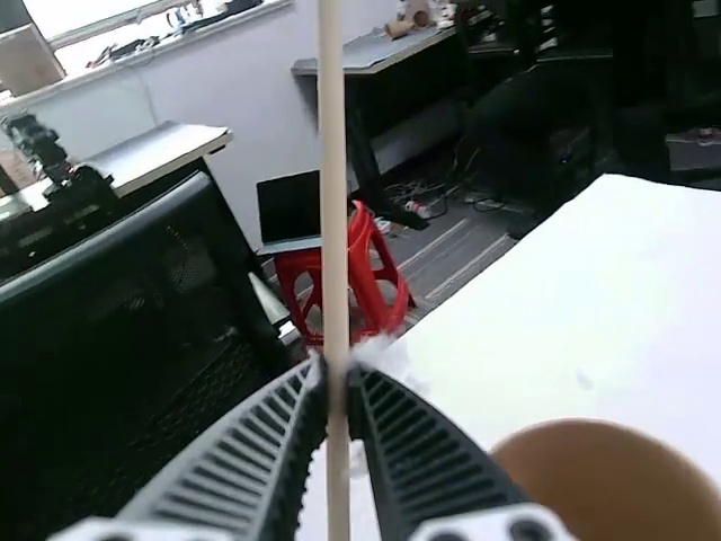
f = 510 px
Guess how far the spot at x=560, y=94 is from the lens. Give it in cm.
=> Its depth is about 158.2 cm.
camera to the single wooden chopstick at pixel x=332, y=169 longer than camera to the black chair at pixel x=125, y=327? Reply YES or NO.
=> NO
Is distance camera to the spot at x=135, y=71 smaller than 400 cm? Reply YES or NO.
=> YES
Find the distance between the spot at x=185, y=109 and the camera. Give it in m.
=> Close to 2.054 m.
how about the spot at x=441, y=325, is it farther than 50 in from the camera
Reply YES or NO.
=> NO
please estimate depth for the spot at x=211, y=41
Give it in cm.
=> Roughly 205.4 cm.
